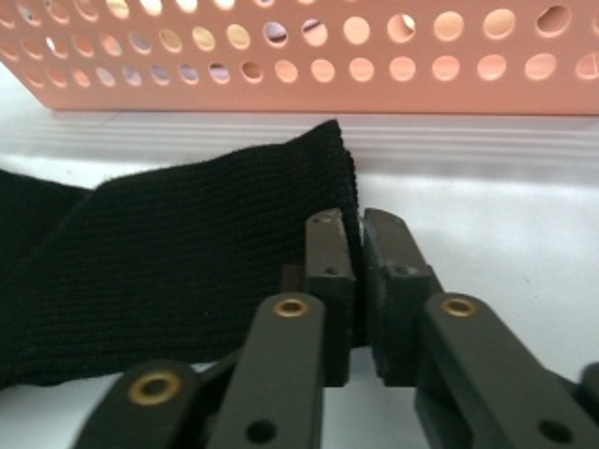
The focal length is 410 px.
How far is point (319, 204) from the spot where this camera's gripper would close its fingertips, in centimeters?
1.5

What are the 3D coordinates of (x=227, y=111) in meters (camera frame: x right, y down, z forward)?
(-0.033, -0.052, 0.187)

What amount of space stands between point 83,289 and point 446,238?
0.361 ft

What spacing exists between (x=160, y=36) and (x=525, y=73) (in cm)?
13.5

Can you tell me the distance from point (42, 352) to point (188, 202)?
0.187ft

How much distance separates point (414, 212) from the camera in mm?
133

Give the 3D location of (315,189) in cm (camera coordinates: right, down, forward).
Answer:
(0.5, -1.0, 11.9)

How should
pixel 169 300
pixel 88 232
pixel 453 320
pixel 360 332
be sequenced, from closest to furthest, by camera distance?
pixel 453 320, pixel 360 332, pixel 169 300, pixel 88 232

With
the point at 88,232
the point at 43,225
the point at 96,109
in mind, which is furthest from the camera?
the point at 96,109

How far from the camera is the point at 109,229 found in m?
0.135

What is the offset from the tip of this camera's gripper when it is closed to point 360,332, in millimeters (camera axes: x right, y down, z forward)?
(0, 18, -20)

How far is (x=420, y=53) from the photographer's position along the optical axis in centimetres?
13.6

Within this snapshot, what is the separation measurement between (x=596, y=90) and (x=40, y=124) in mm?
254

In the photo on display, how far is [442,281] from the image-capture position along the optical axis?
4.60 inches

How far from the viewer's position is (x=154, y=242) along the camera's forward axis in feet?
0.425

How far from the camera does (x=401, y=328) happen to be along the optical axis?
0.248 ft

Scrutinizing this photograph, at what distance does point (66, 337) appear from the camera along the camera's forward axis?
0.108 m

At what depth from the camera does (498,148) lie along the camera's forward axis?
140 millimetres

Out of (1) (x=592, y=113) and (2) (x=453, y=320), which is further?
(1) (x=592, y=113)

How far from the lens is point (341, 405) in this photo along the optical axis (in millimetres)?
104

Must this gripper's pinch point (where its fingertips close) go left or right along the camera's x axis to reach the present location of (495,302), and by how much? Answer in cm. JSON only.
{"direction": "right", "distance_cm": 4.0}

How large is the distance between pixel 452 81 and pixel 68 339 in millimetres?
144

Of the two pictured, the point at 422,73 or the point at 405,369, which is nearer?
the point at 405,369

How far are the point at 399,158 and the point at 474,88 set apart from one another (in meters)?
0.035

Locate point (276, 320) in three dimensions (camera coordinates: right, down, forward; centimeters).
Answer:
(-0.4, 1.6, 6.8)

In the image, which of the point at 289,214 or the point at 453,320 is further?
the point at 289,214

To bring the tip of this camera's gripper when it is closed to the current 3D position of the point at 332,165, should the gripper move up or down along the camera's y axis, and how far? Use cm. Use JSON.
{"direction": "up", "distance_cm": 2.4}
